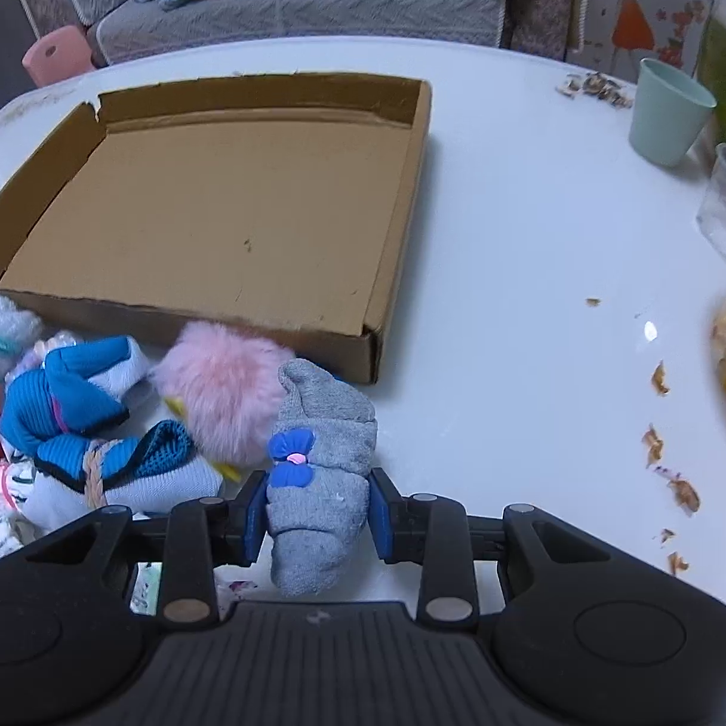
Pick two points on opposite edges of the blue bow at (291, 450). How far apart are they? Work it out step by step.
True size ≈ 1.6 cm
Opposite edges: (291, 429), (291, 485)
Size in the image = 485 − 429 = 56 px
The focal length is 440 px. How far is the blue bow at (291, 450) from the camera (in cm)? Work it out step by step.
Distance from the camera = focal length × true size ÷ size in the image = 440 × 1.6 ÷ 56 = 12.6 cm
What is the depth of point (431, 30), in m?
0.829
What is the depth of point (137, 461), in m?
0.168
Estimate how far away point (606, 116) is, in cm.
30.5
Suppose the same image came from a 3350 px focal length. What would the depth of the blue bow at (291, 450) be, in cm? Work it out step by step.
Distance from the camera = focal length × true size ÷ size in the image = 3350 × 1.6 ÷ 56 = 95.7 cm
